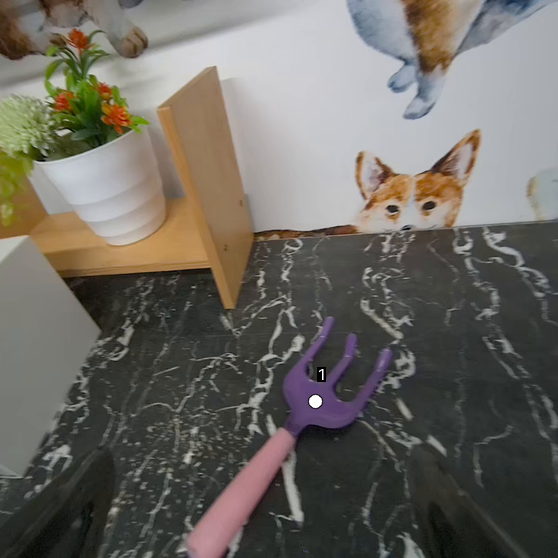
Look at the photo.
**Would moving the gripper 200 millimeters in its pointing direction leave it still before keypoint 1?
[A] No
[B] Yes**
[A] No

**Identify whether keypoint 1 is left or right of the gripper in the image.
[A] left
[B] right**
[B] right

